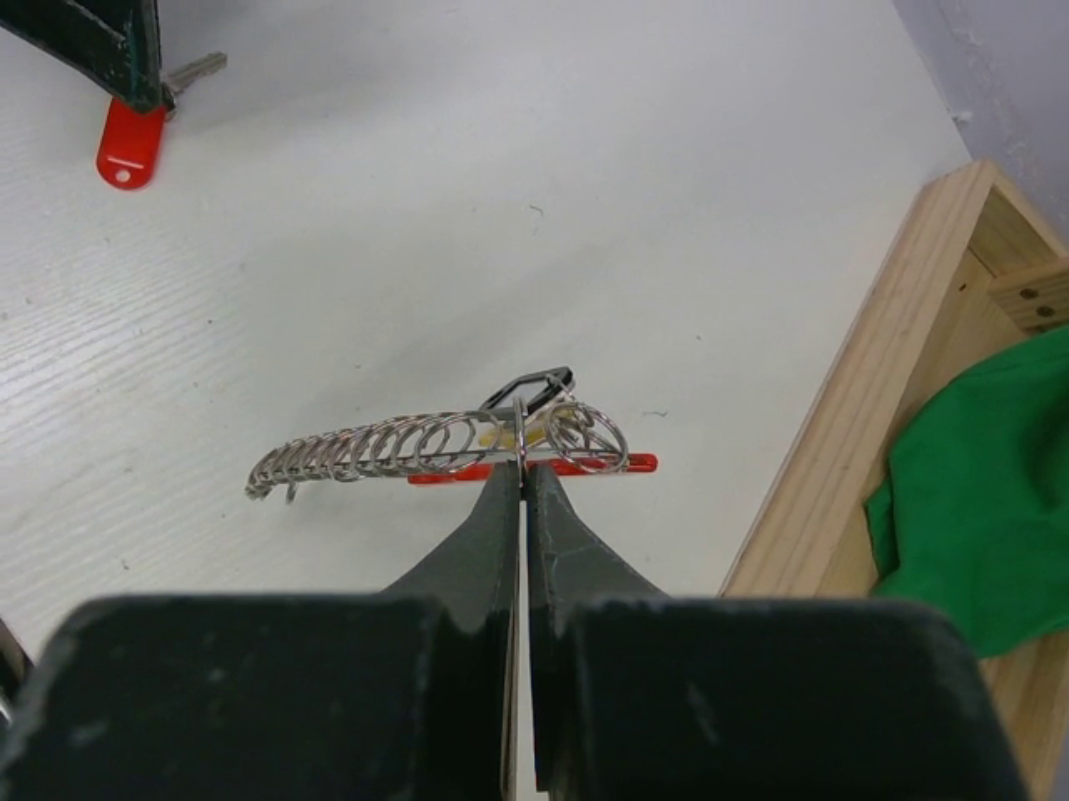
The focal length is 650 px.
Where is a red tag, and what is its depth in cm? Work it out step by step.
Position in the image: (127, 154)
Endpoints: (121, 187), (136, 113)
Span in the image = sqrt((136 - 121)^2 + (187 - 113)^2) = 76 px
True span: about 3.3 cm
Distance from the camera = focal length * true span / span in the image = 650 * 3.3 / 76 = 28.2 cm
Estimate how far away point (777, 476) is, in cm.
40.9
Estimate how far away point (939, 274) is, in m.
0.419
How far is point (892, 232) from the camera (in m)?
0.482
